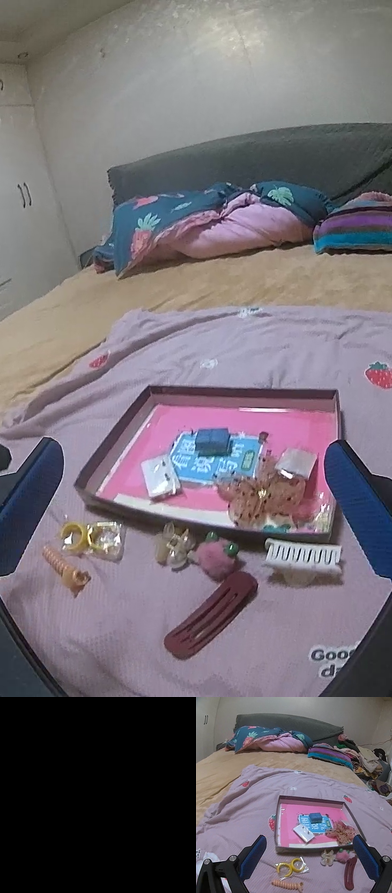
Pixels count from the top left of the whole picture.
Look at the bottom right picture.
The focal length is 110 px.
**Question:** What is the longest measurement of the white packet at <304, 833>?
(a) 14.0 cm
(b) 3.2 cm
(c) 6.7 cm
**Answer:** (c) 6.7 cm

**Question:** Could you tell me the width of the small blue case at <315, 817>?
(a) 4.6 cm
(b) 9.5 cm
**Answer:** (a) 4.6 cm

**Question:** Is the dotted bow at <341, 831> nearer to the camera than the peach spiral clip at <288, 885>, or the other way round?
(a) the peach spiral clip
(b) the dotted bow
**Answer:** (a) the peach spiral clip

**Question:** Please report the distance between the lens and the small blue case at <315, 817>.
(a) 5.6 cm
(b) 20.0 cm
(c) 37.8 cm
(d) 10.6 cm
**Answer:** (c) 37.8 cm

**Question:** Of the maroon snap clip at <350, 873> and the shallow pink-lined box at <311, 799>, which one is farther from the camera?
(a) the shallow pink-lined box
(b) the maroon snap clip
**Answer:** (a) the shallow pink-lined box

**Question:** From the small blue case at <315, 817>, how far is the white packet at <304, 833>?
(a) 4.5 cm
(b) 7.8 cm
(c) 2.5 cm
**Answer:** (b) 7.8 cm

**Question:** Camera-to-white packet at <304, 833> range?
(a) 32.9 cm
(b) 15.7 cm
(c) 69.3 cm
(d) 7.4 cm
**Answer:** (a) 32.9 cm

